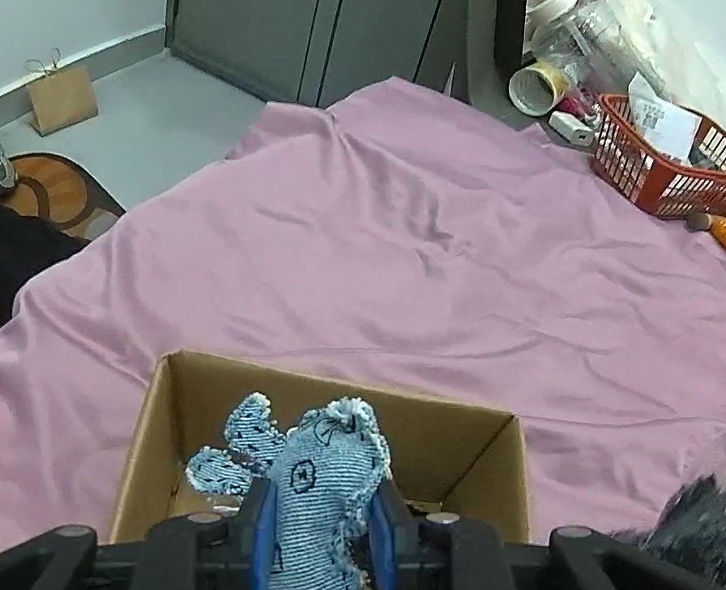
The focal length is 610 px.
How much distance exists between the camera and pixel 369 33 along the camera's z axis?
3.800 feet

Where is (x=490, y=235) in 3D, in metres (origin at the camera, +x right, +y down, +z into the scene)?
(0.095, -0.045, 0.444)

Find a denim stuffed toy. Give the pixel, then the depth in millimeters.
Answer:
(310,503), 137 millimeters

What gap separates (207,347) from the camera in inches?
13.29

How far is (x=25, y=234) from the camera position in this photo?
2.829ft

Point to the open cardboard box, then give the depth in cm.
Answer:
[152, 440], 21.9 cm

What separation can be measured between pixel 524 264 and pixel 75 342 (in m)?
0.314

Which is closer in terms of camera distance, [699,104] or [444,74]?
[699,104]

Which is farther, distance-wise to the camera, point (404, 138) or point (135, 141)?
point (135, 141)

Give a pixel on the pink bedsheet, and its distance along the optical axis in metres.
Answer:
(412,260), 0.415 metres

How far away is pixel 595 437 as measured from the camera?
341mm

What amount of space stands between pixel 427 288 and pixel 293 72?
106.1cm

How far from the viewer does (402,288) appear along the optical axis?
0.399 m

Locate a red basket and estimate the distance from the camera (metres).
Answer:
(672, 170), 0.520 metres

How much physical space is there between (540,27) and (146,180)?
0.785 metres

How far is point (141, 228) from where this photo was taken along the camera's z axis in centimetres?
38.9

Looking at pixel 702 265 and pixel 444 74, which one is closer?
pixel 702 265

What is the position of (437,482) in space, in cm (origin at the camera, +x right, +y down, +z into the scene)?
(3.7, 9.1, 28.3)

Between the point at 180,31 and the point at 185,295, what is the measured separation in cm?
131.5

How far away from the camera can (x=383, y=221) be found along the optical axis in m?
0.433

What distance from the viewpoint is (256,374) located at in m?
0.238
